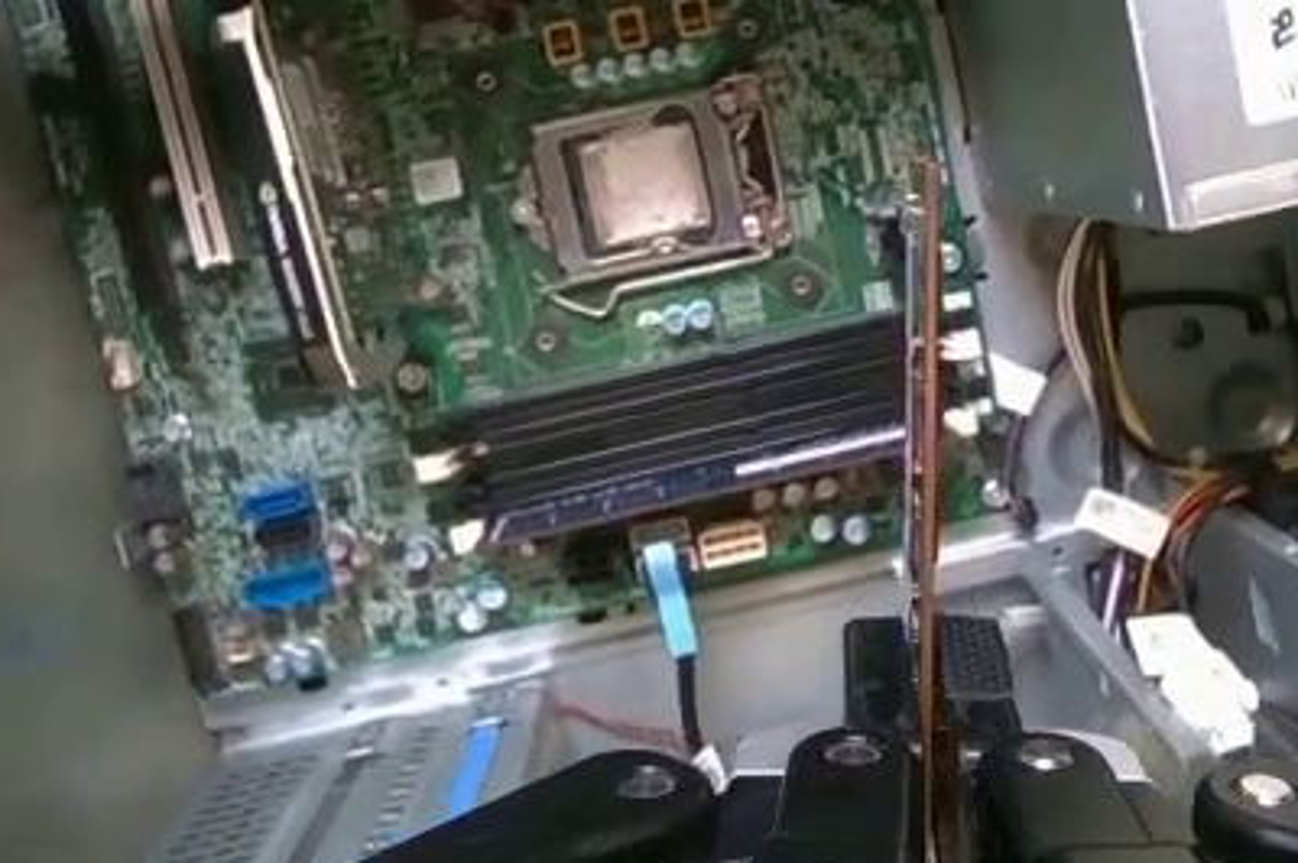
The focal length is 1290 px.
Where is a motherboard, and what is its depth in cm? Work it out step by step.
Position in the image: (485, 154)
Edges: (77, 256), (932, 65)
Apparent size = sqrt((932 - 77)^2 + (256 - 65)^2) = 876 px
True size ≈ 24.6 cm
Distance = focal length * true size / apparent size = 1290 * 24.6 / 876 = 36.2 cm
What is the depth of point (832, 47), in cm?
36.9
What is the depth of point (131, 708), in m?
0.33
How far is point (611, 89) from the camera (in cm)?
36.3
